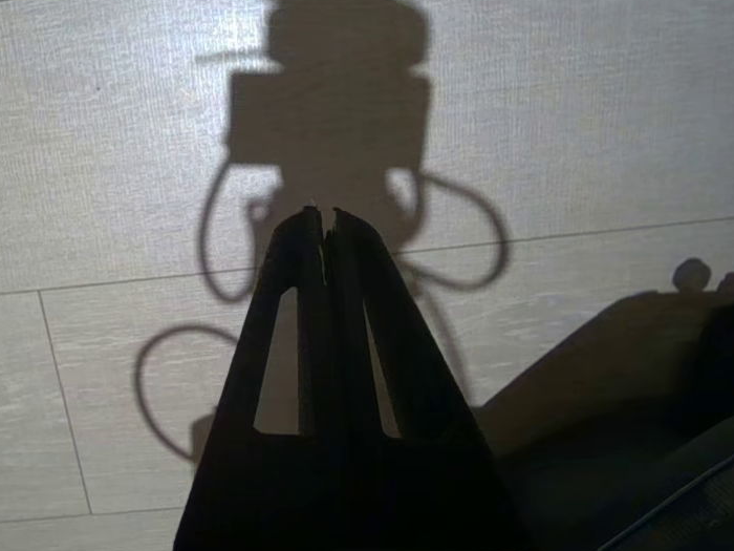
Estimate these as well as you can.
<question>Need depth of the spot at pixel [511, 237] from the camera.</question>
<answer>roughly 49.3 centimetres</answer>
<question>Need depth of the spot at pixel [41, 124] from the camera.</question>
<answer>roughly 42.4 centimetres</answer>
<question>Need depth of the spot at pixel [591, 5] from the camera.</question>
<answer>roughly 44.9 centimetres</answer>
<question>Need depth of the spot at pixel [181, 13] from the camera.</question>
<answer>roughly 41.5 centimetres</answer>
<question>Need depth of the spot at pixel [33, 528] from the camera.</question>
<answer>roughly 52.2 centimetres</answer>
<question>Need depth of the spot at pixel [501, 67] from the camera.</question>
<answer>roughly 45.4 centimetres</answer>
